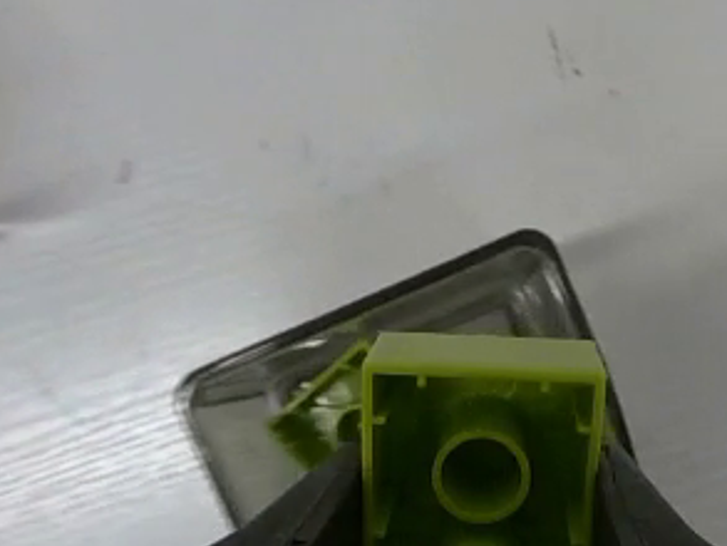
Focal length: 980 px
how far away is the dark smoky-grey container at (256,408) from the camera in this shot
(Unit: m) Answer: 0.201
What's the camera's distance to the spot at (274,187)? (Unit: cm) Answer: 26.2
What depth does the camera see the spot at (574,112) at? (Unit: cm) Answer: 25.5
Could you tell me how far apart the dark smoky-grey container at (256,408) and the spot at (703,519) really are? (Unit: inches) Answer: 4.9
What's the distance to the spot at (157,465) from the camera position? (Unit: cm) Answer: 26.0
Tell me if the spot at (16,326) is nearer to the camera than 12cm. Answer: nope
